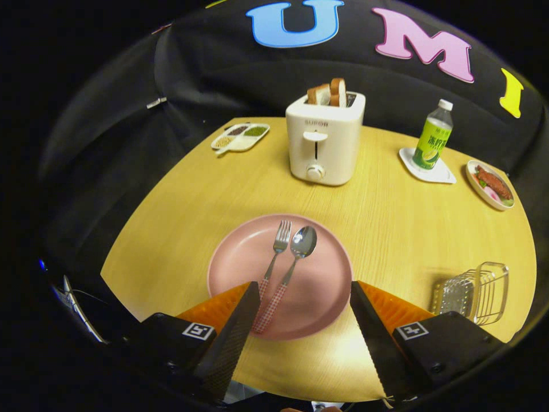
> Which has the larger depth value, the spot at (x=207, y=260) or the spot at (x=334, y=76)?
spot at (x=334, y=76)
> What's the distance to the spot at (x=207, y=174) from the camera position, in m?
0.462
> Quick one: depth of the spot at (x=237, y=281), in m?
0.254
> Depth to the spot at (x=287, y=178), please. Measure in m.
0.395
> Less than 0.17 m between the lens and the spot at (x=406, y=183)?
No.
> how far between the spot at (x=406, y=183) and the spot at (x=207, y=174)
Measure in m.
0.476
